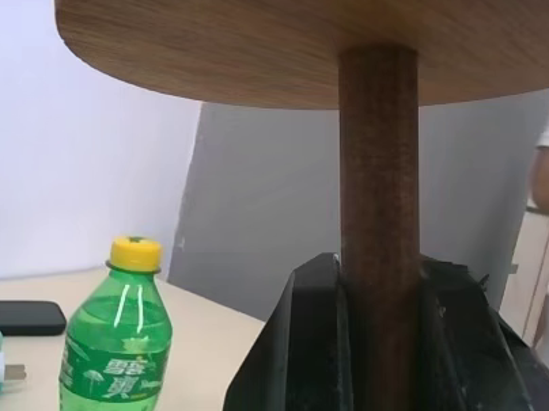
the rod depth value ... 8.0 centimeters
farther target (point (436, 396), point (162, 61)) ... point (162, 61)
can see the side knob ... no
